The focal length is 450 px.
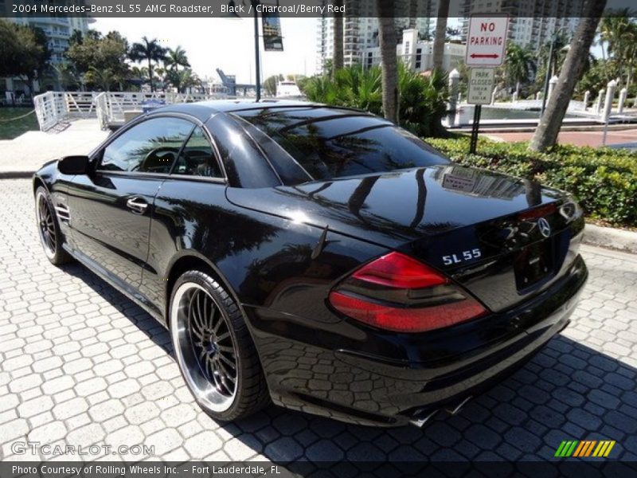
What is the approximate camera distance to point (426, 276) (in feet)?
5.26

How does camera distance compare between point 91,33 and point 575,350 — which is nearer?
point 575,350

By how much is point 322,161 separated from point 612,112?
140 feet

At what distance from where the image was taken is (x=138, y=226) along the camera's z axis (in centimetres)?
274

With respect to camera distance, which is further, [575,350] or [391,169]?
[575,350]

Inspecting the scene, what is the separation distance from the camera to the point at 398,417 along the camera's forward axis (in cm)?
169

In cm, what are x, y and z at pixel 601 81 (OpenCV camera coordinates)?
(3618, -2010, 5778)

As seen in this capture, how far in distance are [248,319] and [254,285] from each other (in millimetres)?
165

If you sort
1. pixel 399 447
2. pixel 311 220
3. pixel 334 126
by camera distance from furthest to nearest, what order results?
1. pixel 334 126
2. pixel 399 447
3. pixel 311 220

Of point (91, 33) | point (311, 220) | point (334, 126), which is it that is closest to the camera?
point (311, 220)

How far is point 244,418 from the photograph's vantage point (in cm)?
232

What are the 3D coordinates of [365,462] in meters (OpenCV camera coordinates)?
(0.22, 1.03, 2.09)

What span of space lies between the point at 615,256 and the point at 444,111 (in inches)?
315

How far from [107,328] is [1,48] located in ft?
210

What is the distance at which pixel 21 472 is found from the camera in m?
2.01

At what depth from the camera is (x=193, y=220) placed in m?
2.28

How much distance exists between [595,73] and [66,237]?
68928mm

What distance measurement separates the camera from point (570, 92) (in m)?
7.06

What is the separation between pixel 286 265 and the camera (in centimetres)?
182

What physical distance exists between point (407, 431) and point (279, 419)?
668 mm

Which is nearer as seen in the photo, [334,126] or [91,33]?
[334,126]

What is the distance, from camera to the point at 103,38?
2702 inches

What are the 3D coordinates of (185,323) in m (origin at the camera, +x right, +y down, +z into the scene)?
(-0.75, 0.48, 2.54)
